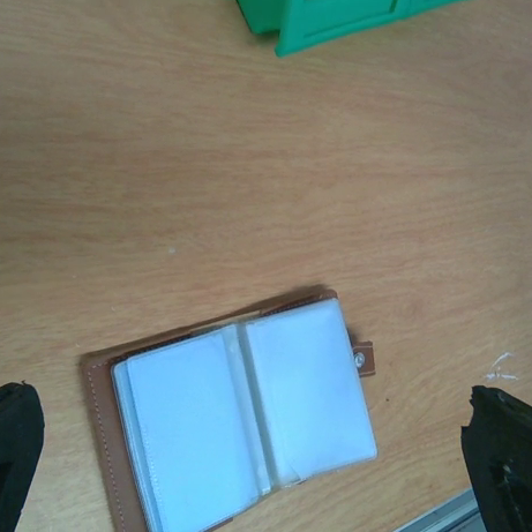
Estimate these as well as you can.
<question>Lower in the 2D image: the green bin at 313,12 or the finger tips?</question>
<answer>the finger tips</answer>
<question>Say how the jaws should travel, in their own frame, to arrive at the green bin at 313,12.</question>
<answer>3.3 cm right, 8.3 cm up, 22.2 cm forward</answer>
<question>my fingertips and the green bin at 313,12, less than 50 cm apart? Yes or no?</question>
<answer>yes</answer>
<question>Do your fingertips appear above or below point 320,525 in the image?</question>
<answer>above</answer>
